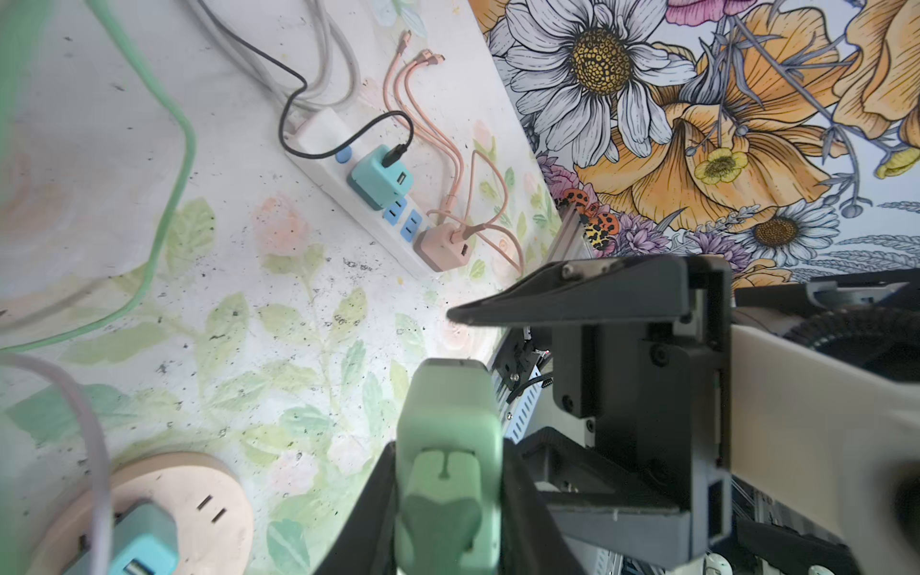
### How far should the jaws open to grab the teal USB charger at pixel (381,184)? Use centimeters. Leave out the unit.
4.8

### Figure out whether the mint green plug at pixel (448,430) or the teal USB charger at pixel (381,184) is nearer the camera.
mint green plug

